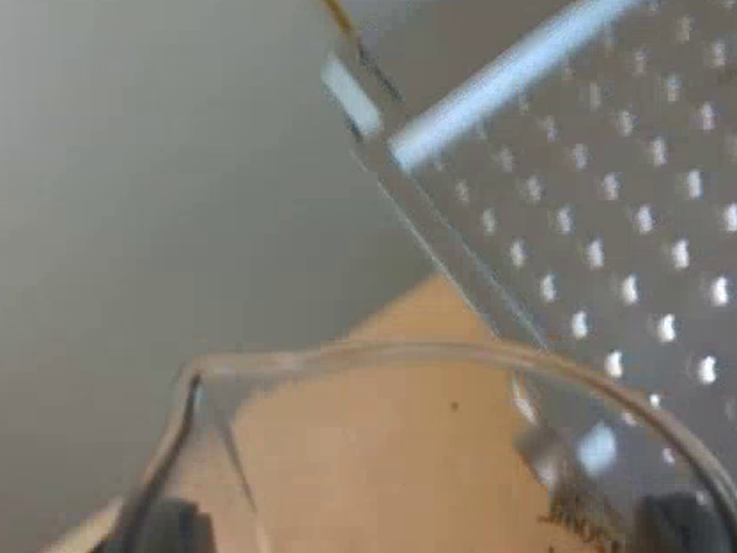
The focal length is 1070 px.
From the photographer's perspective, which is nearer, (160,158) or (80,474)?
(160,158)

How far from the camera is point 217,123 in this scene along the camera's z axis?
1.132 m

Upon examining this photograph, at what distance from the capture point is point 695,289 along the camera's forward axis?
11.86 inches

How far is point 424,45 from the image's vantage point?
40.7 centimetres

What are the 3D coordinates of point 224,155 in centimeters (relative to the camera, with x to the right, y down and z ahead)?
(-15.3, -12.9, 115.6)

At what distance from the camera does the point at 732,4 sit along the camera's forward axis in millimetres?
354

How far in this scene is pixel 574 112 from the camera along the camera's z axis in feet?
1.171

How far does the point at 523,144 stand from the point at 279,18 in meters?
0.775

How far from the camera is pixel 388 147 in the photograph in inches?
15.16

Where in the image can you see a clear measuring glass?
[395,474]

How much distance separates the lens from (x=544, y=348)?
313 mm

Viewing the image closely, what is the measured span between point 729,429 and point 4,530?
4.224 feet

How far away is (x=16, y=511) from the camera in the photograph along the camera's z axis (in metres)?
1.378

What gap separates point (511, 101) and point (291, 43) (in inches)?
30.32

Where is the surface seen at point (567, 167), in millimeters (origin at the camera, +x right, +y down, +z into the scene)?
(64, -35, 346)

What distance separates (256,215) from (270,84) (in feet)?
0.519

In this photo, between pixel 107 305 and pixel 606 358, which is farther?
pixel 107 305

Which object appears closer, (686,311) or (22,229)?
(686,311)
